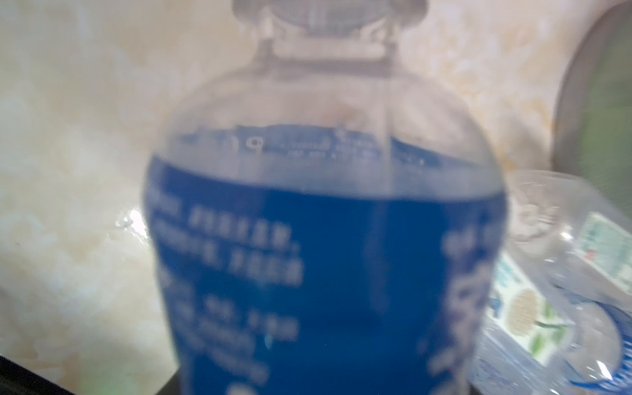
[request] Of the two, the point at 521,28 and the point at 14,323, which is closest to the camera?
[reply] the point at 14,323
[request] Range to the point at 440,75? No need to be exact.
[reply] 173 millimeters
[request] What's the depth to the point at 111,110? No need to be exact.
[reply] 128 millimeters
